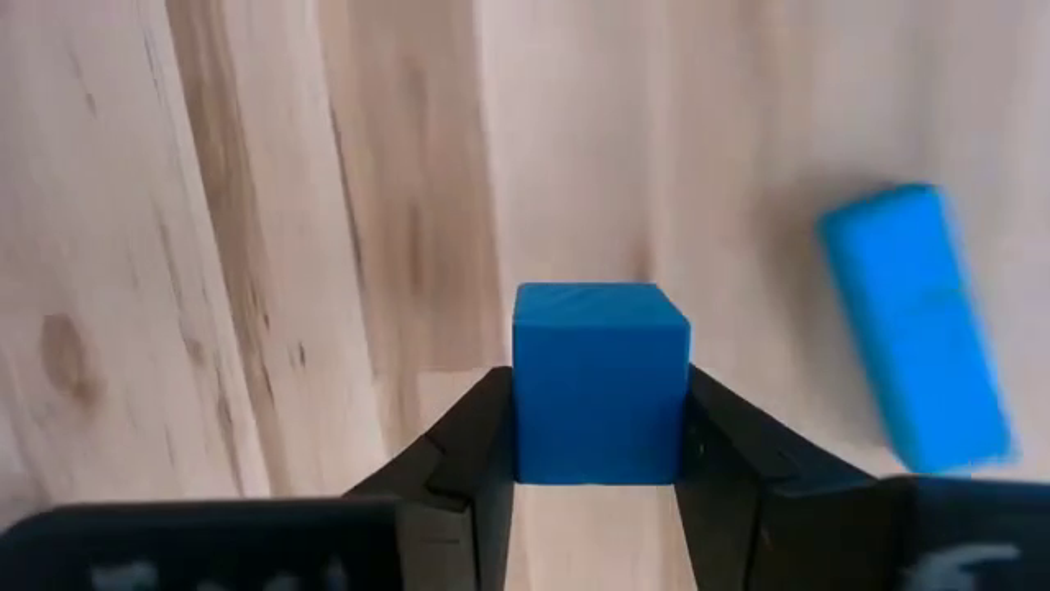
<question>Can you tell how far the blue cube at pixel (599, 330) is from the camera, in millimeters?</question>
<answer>The blue cube at pixel (599, 330) sits about 88 mm away.</answer>
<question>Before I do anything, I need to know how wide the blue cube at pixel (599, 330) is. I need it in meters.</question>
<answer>About 0.029 m, judging by the image.</answer>
